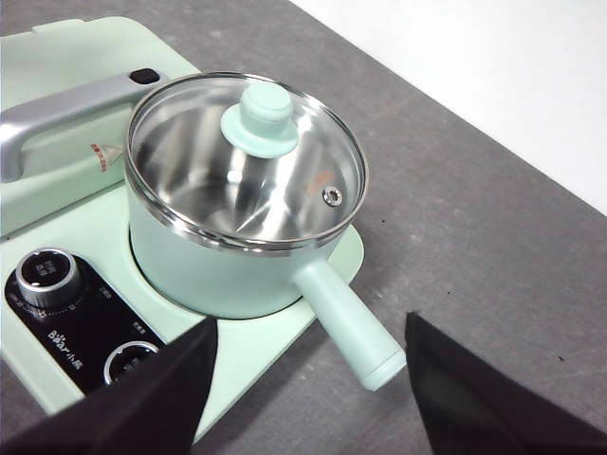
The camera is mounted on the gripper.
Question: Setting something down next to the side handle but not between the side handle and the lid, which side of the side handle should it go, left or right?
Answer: Right.

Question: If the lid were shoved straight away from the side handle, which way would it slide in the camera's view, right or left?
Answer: Left.

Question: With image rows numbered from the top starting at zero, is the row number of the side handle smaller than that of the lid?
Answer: No.

